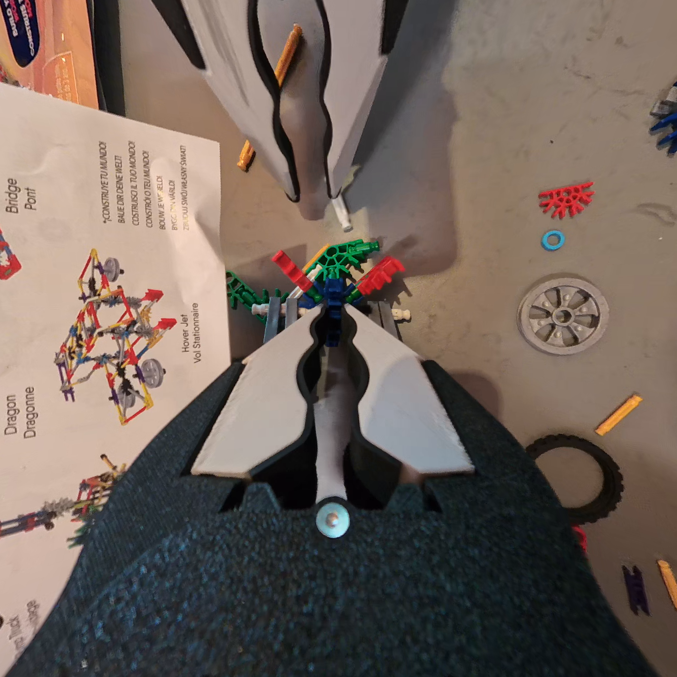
[INFO] camera distance point x=260, y=243 minus point x=22, y=639: 10.9 centimeters
[INFO] viewer distance to point x=330, y=454: 18.3 centimeters
[INFO] point x=581, y=27 depth (from camera): 14.1 centimeters
[INFO] camera-to-point x=247, y=158 distance: 18.5 centimeters
[INFO] point x=306, y=67 vs point x=656, y=478 closest: point x=656, y=478
